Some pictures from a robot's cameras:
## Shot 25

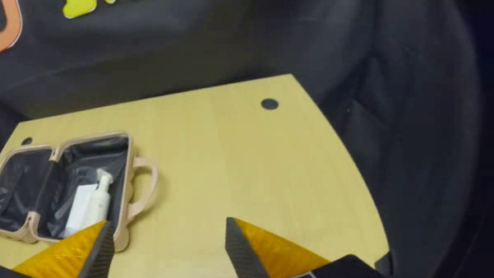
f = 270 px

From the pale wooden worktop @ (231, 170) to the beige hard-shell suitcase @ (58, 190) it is 42 cm.
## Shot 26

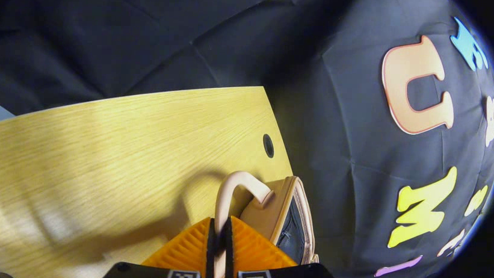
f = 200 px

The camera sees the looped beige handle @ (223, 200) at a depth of 13 cm.
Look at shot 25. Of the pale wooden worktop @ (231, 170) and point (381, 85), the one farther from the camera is point (381, 85).
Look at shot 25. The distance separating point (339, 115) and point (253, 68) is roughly 51 cm.
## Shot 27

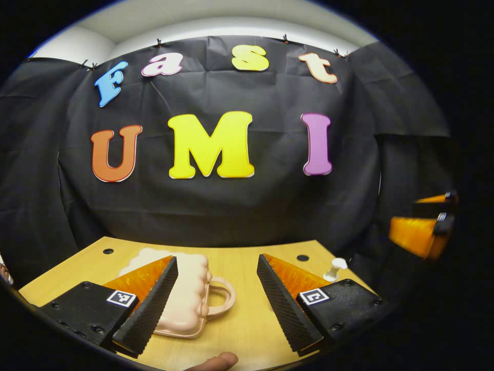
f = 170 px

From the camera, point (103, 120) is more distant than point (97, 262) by 17 cm.
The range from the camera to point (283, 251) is 59 cm.
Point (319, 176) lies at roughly 66 cm from the camera.
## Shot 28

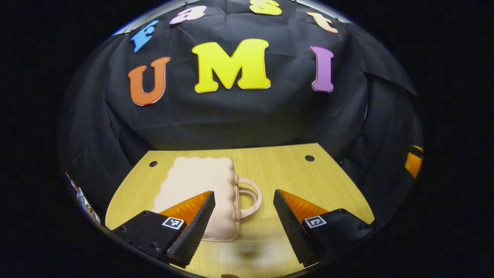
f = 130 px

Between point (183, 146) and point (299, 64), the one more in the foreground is point (299, 64).
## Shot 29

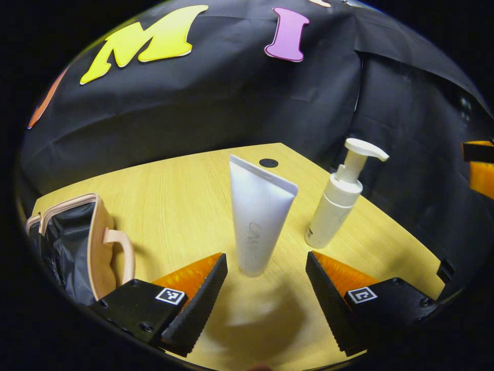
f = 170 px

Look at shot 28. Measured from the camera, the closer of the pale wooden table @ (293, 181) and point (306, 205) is point (306, 205).
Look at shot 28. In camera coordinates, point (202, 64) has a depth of 42 cm.
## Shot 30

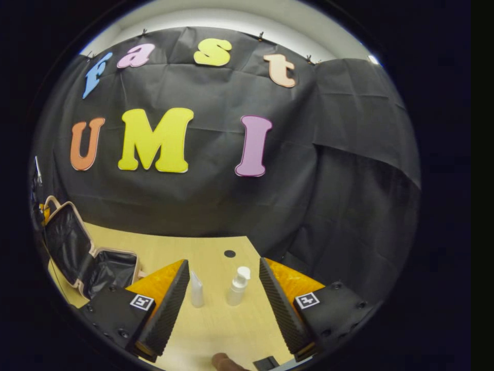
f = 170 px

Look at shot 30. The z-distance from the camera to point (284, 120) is 82 cm.
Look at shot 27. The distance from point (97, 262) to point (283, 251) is 74 cm.
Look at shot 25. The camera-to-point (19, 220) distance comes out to 42 cm.
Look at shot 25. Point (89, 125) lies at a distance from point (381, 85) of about 114 cm.
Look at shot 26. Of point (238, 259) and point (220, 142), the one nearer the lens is point (238, 259).
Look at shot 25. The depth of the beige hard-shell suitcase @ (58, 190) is 52 cm.
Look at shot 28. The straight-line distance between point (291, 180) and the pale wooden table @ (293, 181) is 1 cm.
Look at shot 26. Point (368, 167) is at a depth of 45 cm.
